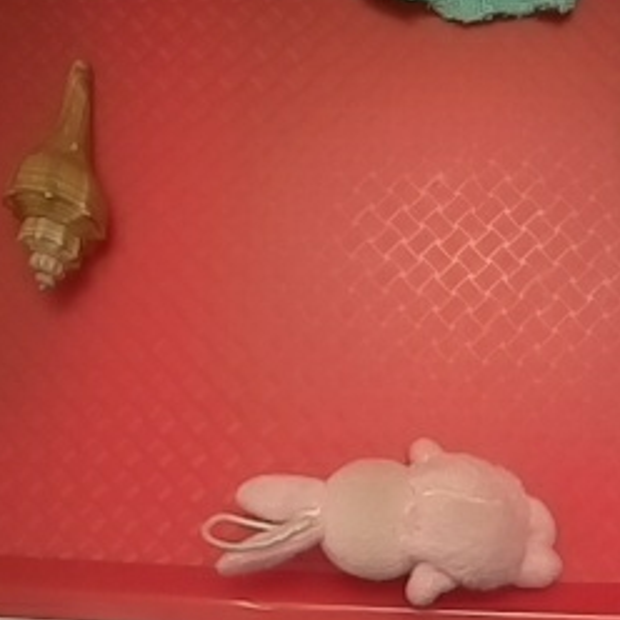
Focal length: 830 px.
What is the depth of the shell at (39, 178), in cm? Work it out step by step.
Actual size ≈ 2.7 cm
Opposite edges: (11, 182), (92, 172)
Size in the image = √((92 - 11)² + (182 - 172)²) = 82 px
Depth = focal length × actual size / size in the image = 830 × 2.7 / 82 = 27.3 cm
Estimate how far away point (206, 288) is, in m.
0.295
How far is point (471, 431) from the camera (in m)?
0.290
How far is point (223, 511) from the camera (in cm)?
29.0
